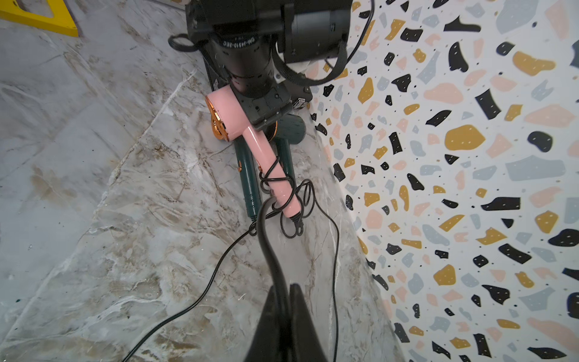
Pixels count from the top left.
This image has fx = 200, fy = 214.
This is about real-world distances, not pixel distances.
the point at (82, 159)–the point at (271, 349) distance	0.383 meters
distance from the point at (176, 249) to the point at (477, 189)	0.622 meters
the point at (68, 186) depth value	0.279 meters
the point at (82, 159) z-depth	0.296 meters
